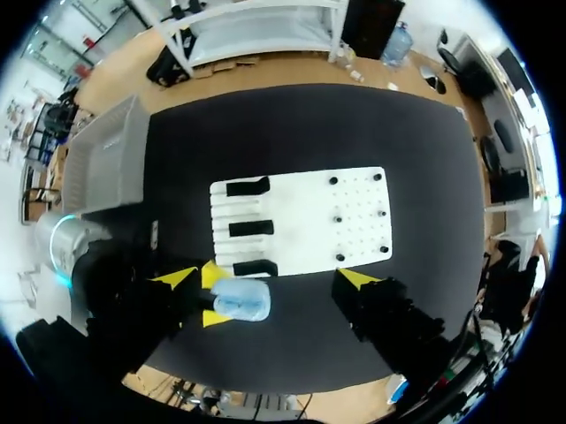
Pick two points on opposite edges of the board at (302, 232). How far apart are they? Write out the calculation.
Physical size ≈ 16.0 cm
Edge pixels: (296, 172), (306, 273)
Apparent size = √((306 - 296)² + (273 - 172)²) = 101 px
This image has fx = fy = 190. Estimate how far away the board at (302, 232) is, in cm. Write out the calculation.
Depth = focal length · physical size / apparent size = 190 · 16.0 / 101 = 30.1 cm
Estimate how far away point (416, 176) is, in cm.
27.6
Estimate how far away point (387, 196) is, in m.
0.274
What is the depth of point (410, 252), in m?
0.267
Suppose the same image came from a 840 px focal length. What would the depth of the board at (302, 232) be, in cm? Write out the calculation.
Depth = focal length · physical size / apparent size = 840 · 16.0 / 101 = 133.1 cm
